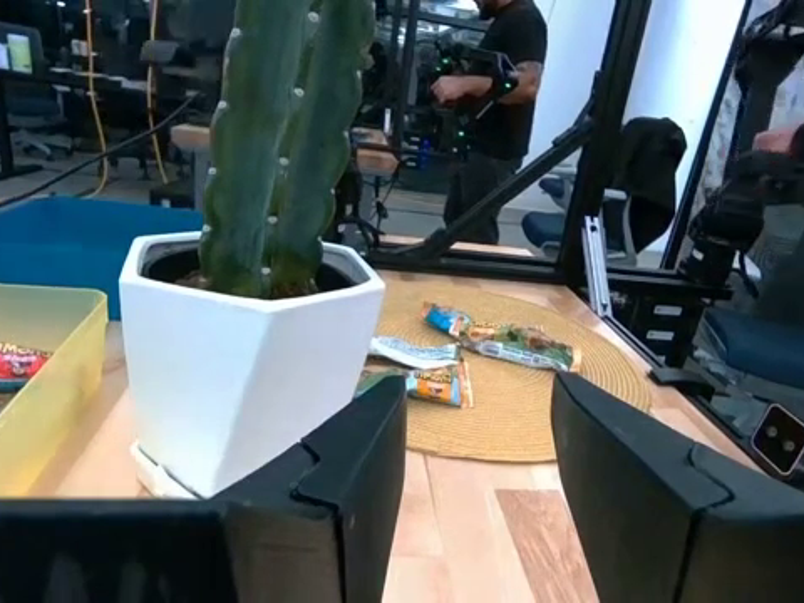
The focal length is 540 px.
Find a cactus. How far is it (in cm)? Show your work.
Pixel: (287, 109)
Edge pixels: (212, 130), (348, 157)
Size in pixels = sqrt((348 - 212)^2 + (157 - 130)^2) = 139 px
Physical size ≈ 6.6 cm
Depth = focal length * physical size / size in pixels = 540 * 6.6 / 139 = 25.6 cm
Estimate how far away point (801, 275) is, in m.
2.059
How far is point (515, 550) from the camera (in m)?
0.332
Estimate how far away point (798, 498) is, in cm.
6.1
